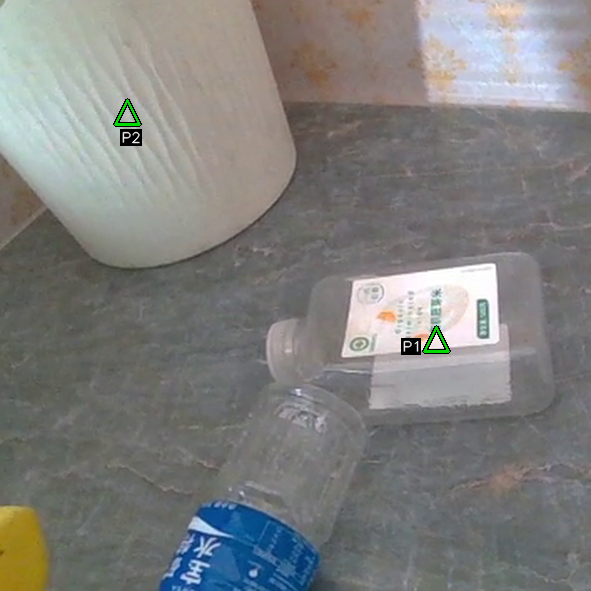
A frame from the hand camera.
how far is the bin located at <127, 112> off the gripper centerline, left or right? left: 16.6 centimeters
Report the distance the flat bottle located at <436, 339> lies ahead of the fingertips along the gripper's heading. 23.6 centimeters
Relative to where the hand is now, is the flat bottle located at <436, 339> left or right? right
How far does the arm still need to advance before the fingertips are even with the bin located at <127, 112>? 38.8 centimeters
